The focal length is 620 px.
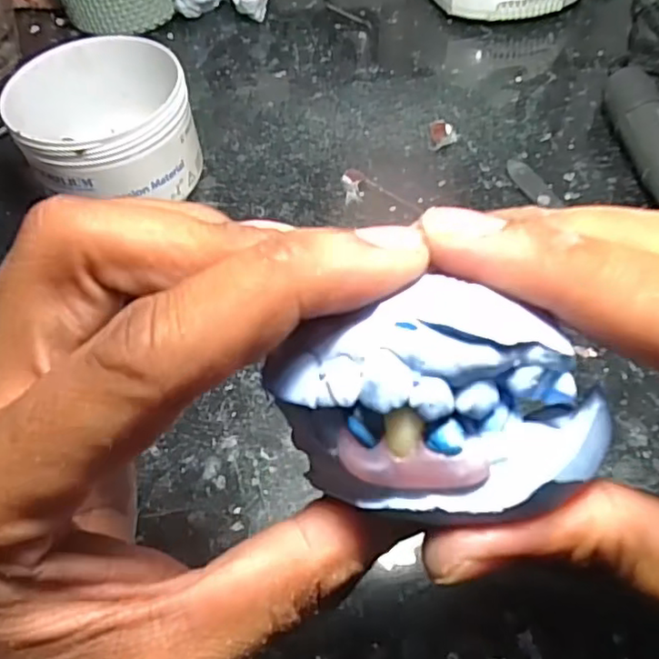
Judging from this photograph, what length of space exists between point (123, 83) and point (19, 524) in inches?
12.88

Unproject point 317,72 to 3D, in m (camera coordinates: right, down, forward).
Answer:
(-0.008, -0.174, 0.418)

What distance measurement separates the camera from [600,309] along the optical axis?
9.8 centimetres

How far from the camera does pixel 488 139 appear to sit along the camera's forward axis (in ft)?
1.213

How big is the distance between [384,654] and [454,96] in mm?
323

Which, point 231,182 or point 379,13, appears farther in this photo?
point 379,13

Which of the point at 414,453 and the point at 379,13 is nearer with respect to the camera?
the point at 414,453

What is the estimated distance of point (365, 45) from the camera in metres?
0.433

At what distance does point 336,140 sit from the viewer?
0.378 meters

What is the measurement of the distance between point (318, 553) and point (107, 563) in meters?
0.039

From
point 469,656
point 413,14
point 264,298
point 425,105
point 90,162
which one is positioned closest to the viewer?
point 264,298

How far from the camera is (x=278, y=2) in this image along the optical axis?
472 millimetres

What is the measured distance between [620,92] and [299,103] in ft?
0.623

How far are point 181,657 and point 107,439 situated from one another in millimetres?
47

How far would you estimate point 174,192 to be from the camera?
0.336 meters

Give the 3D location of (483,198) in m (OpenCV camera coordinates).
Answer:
(0.084, -0.072, 0.341)

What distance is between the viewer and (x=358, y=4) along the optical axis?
1.533ft

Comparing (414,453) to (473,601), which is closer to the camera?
(414,453)

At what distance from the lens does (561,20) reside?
1.433ft

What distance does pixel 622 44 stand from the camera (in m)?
0.423

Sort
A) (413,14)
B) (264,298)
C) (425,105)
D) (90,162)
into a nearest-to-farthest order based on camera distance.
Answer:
(264,298) < (90,162) < (425,105) < (413,14)

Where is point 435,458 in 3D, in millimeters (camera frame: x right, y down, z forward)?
(18, 21, 103)

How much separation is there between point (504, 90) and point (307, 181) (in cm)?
14.7
